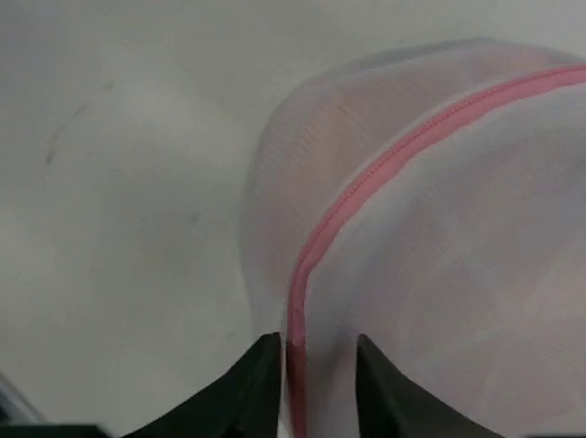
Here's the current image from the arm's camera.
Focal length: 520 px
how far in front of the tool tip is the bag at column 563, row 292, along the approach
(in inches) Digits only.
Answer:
2.4
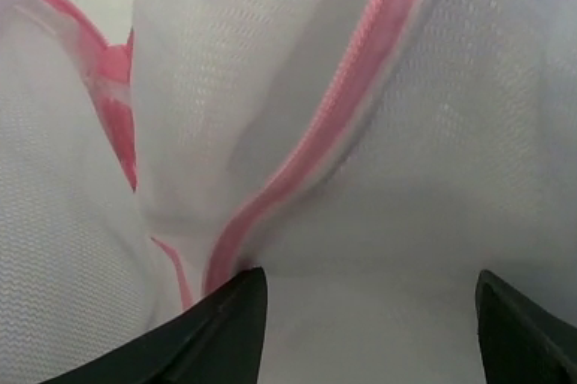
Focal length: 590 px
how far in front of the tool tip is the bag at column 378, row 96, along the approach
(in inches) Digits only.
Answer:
0.7
